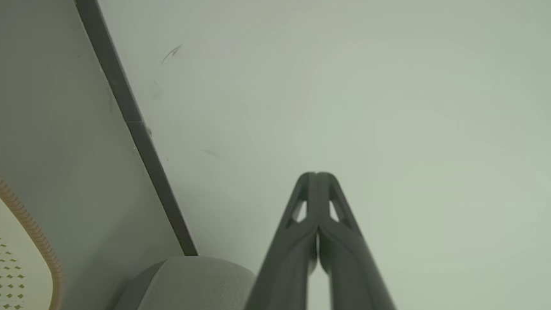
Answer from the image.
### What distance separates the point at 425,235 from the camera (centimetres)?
around 65.8 cm

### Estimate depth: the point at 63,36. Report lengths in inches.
around 27.7 in

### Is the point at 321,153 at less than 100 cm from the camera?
yes

